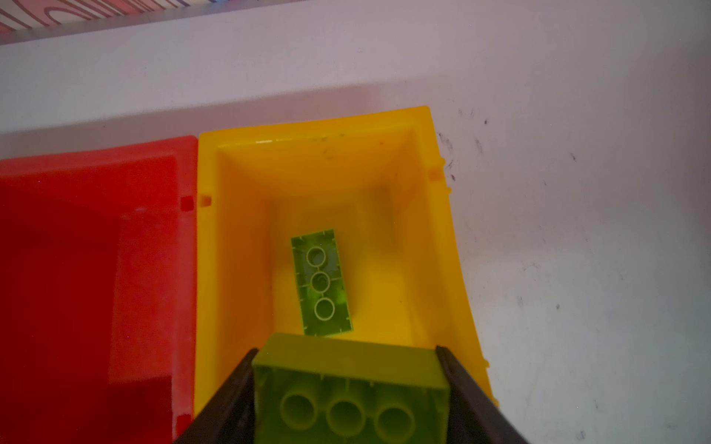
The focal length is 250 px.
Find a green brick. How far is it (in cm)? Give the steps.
Position in the image: (317, 265)
Edge pixels: (297, 289), (343, 280)
Apparent span = √((343 − 297)² + (289 − 280)²) = 47 px
True span ≈ 3.0 cm
Distance = focal length × true span / apparent span = 250 × 3.0 / 47 = 16.0 cm
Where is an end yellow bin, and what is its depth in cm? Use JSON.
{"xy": [277, 196], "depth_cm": 19.2}
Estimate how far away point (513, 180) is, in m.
0.201
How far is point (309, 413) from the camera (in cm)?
6.7
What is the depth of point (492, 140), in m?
0.208
